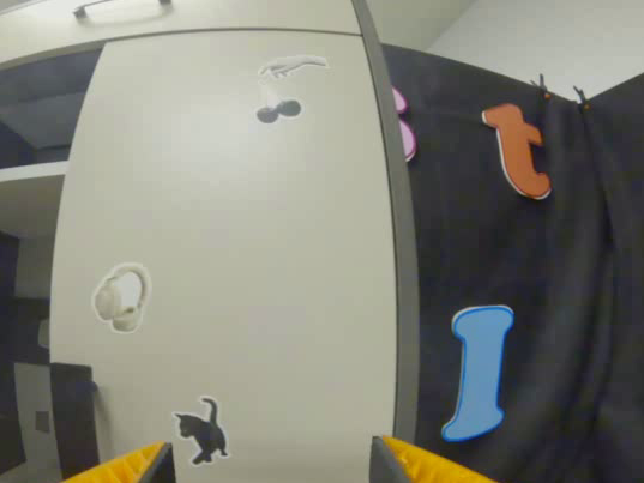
the point at (463, 265) vs the point at (73, 300), which is further away
1) the point at (463, 265)
2) the point at (73, 300)
1
Give the depth of the point at (595, 374) relative to the camera.
1) 72.1 centimetres
2) 111.5 centimetres
3) 172.4 centimetres
1
From where this photo was taken, how far away is the point at (491, 289)?
1) 143.1 centimetres
2) 72.2 centimetres
3) 36.4 centimetres
4) 283.8 centimetres
2
Checking: how far is the point at (82, 215) from my camera right now?
1) 23.4 centimetres
2) 42.8 centimetres
1
Next: depth of the point at (239, 212) minus depth of the point at (241, 408).
1) 2.2 centimetres
2) 3.5 centimetres
2
Tell me the distance between the point at (491, 289) and the point at (241, 408).
1) 63.6 centimetres
2) 111.8 centimetres
1
